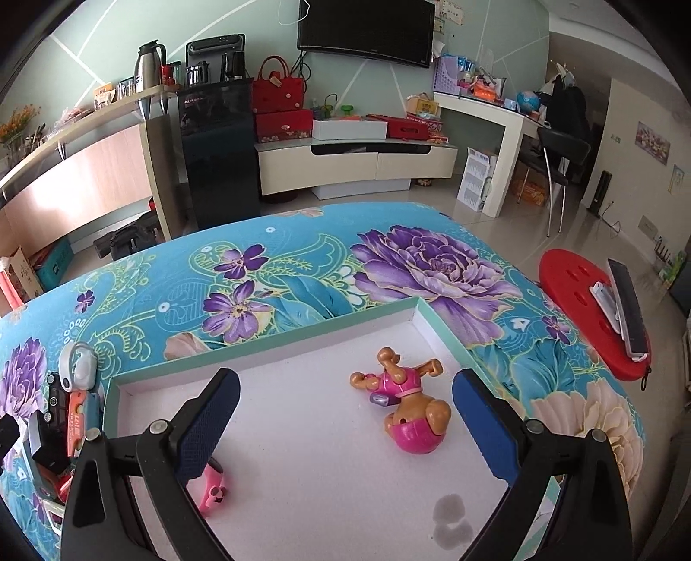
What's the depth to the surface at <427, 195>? That's 63.7 inches.
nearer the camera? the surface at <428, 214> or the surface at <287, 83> The closer one is the surface at <428, 214>.
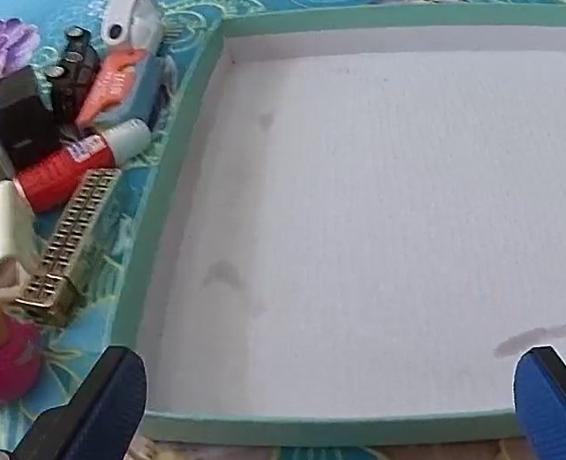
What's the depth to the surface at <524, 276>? That's 7.7 inches.
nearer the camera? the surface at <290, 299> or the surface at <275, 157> The closer one is the surface at <290, 299>.
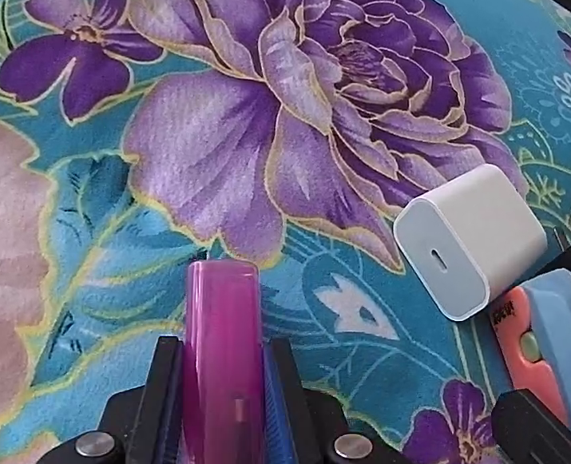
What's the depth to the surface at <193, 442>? That's 4.2 inches.
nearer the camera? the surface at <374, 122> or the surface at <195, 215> The closer one is the surface at <195, 215>.
